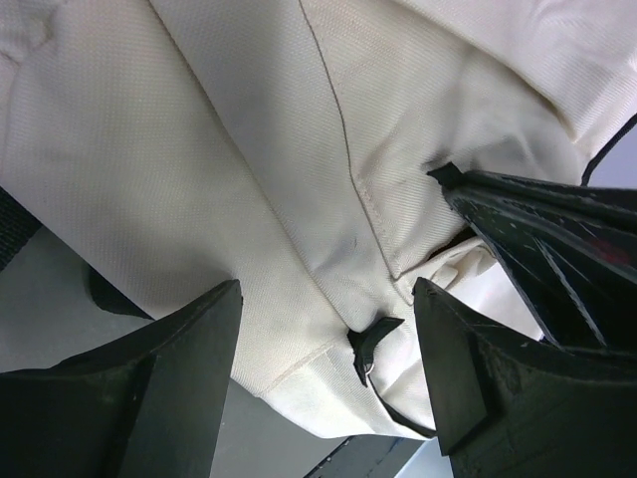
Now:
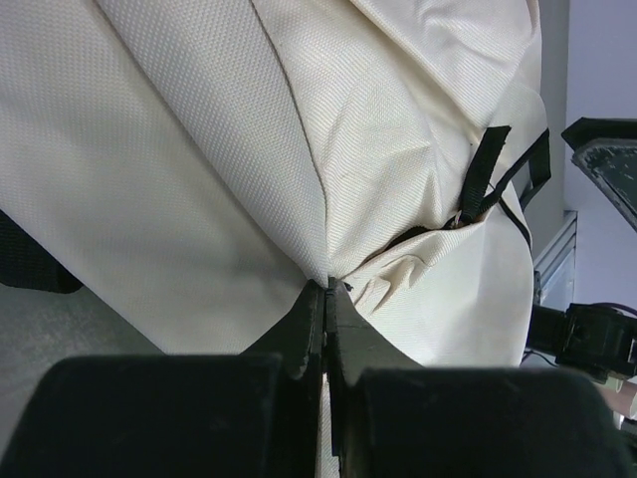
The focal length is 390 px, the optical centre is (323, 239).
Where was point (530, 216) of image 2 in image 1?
hidden
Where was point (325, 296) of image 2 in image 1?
on the gripper
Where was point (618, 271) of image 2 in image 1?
hidden
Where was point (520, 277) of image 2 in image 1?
hidden
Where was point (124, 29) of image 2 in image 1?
out of view
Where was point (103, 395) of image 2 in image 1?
on the gripper
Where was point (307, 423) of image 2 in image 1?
on the gripper
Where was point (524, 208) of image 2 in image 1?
hidden
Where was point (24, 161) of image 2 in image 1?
out of view
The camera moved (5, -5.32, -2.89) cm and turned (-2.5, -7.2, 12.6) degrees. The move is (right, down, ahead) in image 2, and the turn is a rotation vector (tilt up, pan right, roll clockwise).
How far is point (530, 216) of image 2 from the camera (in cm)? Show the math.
Match in image 1: hidden, so can't triangulate
Depth by eye ≈ 56.7 cm
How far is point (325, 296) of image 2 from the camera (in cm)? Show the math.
Match in image 1: it moves with the camera, so can't triangulate
Depth by eye ≈ 12.4 cm
